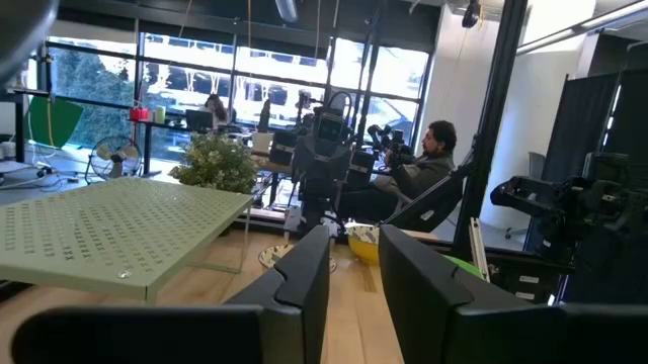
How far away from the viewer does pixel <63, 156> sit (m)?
Estimated at 3.740 m.

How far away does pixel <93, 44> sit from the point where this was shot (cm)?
Around 372.8 cm.

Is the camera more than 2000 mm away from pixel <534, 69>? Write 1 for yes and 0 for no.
1

